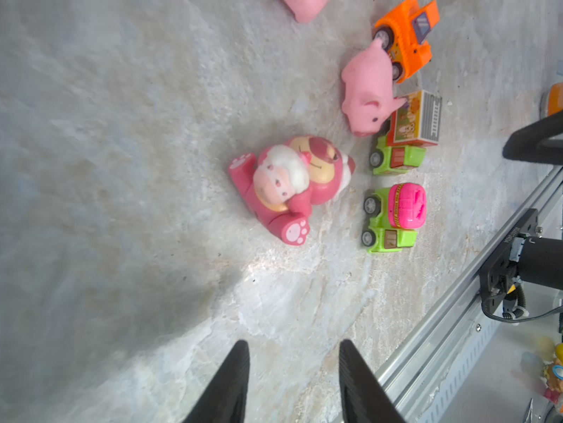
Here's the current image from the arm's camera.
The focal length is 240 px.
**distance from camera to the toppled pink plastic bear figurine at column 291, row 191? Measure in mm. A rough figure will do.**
Roughly 100 millimeters

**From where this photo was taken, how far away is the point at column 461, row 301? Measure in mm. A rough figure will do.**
Roughly 277 millimeters

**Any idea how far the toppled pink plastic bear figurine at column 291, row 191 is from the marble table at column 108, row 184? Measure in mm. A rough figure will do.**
Roughly 76 millimeters

